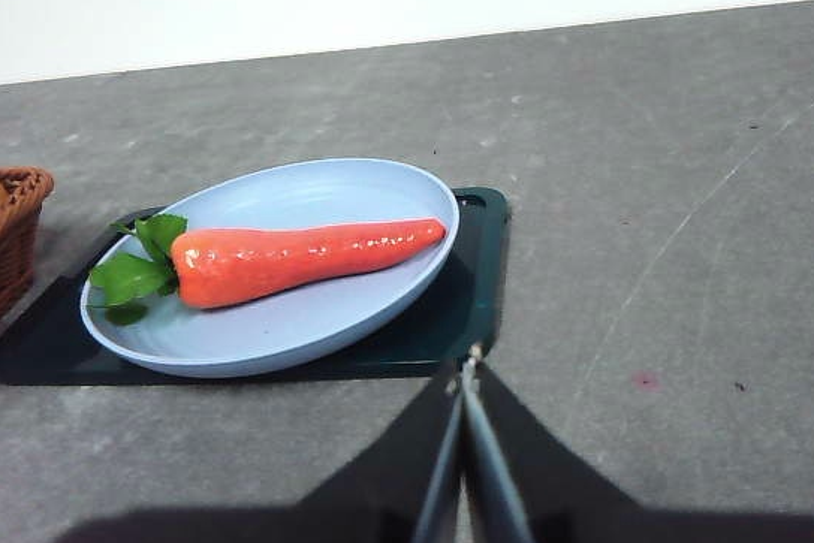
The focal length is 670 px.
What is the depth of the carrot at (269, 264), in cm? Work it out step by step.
True size ~ 11.5 cm
Endpoints: (176, 269), (406, 259)
Apparent size = sqrt((406 - 176)**2 + (269 - 259)**2) = 230 px
Distance from the camera = focal length * true size / apparent size = 670 * 11.5 / 230 = 33.5 cm
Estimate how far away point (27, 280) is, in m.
0.414
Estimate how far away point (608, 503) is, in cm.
7.9
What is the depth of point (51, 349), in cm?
35.5
